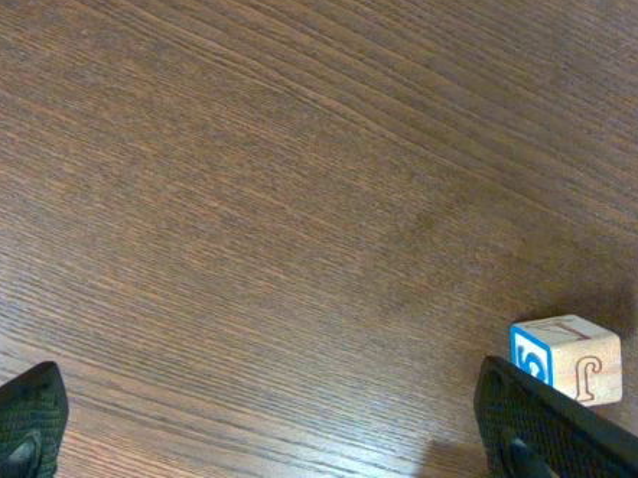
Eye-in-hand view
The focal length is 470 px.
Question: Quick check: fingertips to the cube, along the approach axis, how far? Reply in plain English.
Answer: Roughly 3.1 in ahead of the tips.

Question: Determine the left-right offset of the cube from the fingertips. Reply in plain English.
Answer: That's 4.7 in to the right.

